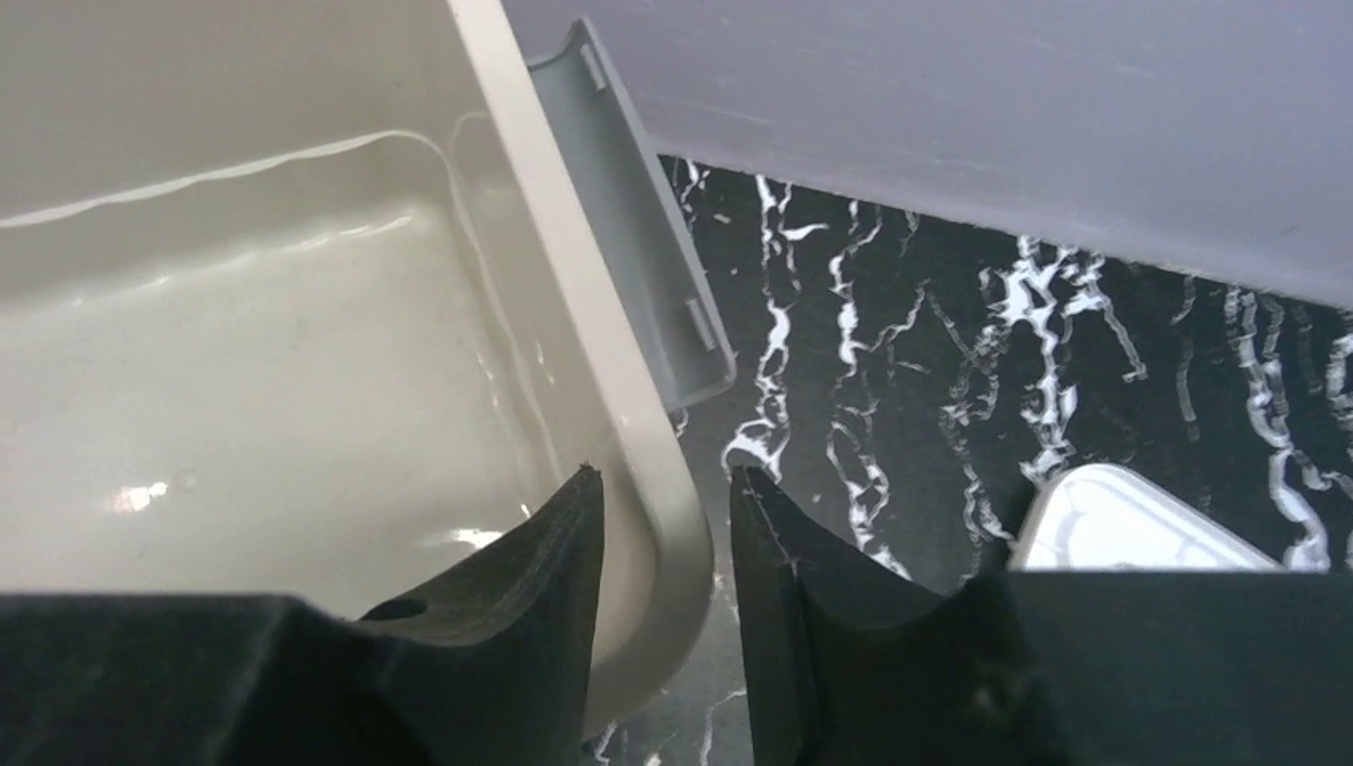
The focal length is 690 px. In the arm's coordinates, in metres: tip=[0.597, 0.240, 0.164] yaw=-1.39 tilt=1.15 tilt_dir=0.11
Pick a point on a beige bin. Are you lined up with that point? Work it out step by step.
Beige bin: at (321, 363)
Spot straight below the gripper: (641, 471)
Gap right in the picture ≈ -0.110 m
Gap up in the picture ≈ 0.061 m
Picture right, in the arm's axes = (cos(yaw), sin(yaw)) = (cos(-1.39), sin(-1.39)) = (0.180, -0.984)
Picture up, in the arm's axes = (-sin(yaw), cos(yaw)) = (0.984, 0.180)
Move = gap right × picture right + gap up × picture up = -0.110 × (0.180, -0.984) + 0.061 × (0.984, 0.180) = (0.040, 0.119) m
Target = tip + move = (0.597, 0.240) + (0.040, 0.119) = (0.637, 0.359) m
Length of the move = √(0.040² + 0.119²) = 0.126 m
Lined up (within 0.02 m)? 0.126 ≥ 0.02, so no
